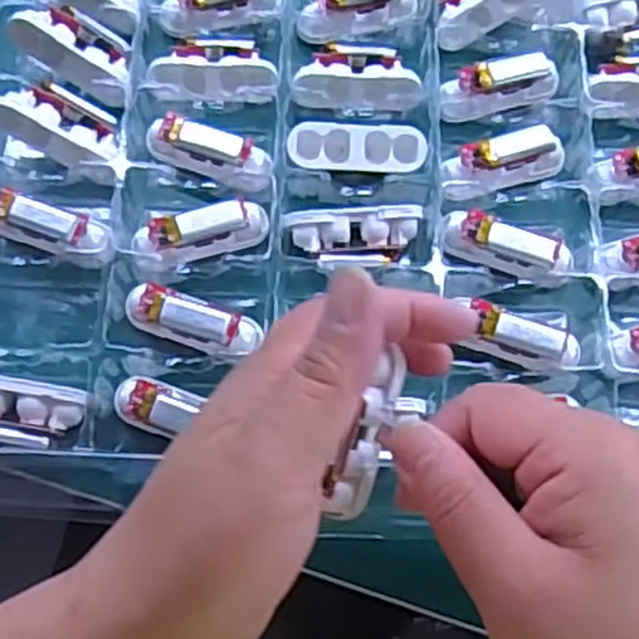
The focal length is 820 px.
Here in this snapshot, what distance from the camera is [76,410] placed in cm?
34.3

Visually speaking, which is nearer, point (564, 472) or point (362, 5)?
point (564, 472)

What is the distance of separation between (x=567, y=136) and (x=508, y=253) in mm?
75

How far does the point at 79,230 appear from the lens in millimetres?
364

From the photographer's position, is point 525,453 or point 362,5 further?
point 362,5

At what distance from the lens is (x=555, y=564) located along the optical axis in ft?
0.73

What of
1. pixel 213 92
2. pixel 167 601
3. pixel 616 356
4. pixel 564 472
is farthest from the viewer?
pixel 213 92

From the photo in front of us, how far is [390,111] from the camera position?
1.296 feet

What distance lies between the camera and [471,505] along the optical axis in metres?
0.23

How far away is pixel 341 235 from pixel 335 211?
0.037ft

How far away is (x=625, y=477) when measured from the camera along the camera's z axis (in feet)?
0.74

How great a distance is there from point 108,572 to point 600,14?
1.166 feet

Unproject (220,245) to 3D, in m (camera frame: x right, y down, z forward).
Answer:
(-0.046, -0.034, 0.377)

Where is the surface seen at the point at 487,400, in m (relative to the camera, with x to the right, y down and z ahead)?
(0.052, 0.025, 0.255)

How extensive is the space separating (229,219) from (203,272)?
2.6cm

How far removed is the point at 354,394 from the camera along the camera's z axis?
0.704 feet

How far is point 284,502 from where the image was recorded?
20.5cm

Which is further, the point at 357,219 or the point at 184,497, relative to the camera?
the point at 357,219

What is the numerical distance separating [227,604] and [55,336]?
0.20 meters

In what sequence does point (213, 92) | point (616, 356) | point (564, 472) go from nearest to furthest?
point (564, 472) < point (616, 356) < point (213, 92)

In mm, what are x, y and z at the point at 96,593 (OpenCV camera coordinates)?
(-59, 72, 216)

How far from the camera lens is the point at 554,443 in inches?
9.25

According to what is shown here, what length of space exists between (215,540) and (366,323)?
6.7cm
